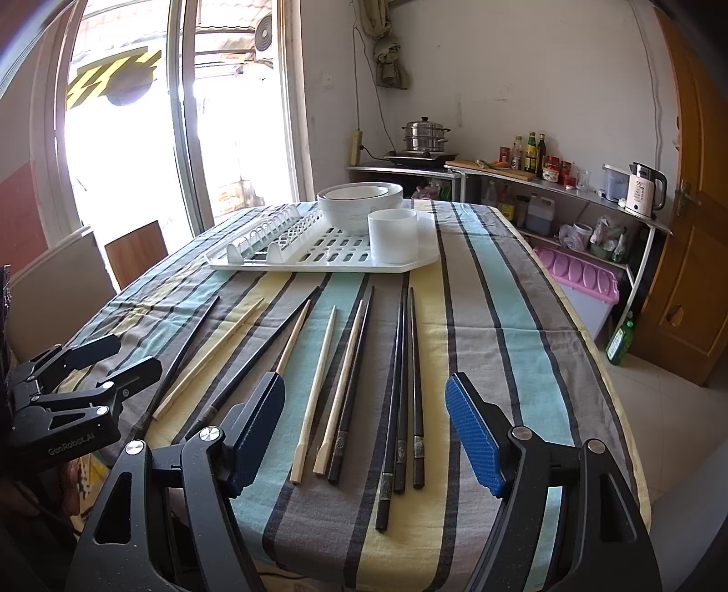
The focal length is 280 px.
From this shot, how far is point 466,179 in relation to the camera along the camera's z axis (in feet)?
4.124

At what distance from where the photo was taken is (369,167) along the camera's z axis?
1525 millimetres

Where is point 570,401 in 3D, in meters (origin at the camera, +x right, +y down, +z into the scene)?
(0.179, 0.082, 0.181)

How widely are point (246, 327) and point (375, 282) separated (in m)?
0.168

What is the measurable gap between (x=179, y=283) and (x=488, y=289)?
0.478 metres

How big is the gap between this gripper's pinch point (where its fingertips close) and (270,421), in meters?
0.050

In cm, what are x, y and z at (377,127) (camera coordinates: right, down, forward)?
(10.8, -121.7, 163.9)

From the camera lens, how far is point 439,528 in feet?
0.398

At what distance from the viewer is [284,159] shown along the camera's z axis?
1483 millimetres

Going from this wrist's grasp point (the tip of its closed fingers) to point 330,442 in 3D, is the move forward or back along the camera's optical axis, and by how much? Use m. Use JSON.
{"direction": "forward", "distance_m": 0.048}

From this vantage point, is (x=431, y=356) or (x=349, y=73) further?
(x=349, y=73)

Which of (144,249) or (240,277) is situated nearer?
(240,277)

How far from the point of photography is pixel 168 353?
0.259 metres

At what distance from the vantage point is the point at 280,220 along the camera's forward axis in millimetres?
547

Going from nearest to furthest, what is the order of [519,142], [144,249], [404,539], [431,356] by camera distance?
[404,539], [431,356], [144,249], [519,142]

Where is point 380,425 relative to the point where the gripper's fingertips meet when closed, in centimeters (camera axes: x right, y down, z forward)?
(1.2, 5.0, 6.1)

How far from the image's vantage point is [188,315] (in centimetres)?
31.9

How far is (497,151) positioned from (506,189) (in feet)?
0.912

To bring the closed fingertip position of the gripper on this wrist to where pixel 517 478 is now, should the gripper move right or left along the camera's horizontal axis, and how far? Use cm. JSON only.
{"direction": "right", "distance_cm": 3.8}

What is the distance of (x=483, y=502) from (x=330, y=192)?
0.525 meters

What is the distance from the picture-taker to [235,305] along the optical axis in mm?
332

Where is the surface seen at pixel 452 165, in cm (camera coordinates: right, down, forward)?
(45.6, -70.5, 122.8)

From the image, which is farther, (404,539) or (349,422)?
(349,422)

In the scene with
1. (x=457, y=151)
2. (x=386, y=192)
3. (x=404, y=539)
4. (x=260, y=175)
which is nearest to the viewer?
(x=404, y=539)

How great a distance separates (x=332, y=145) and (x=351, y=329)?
5.107 ft

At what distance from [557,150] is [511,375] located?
1.656 metres

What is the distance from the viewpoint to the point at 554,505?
0.114 metres
